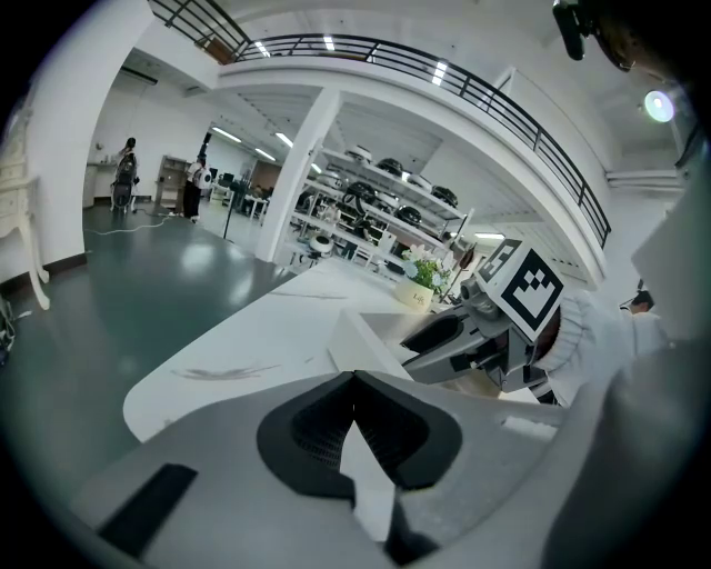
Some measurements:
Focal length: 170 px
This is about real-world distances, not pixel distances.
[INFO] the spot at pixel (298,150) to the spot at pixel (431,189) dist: 1.6 metres.
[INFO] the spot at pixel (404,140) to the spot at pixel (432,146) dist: 0.5 metres.
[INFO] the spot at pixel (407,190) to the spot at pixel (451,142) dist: 0.8 metres.
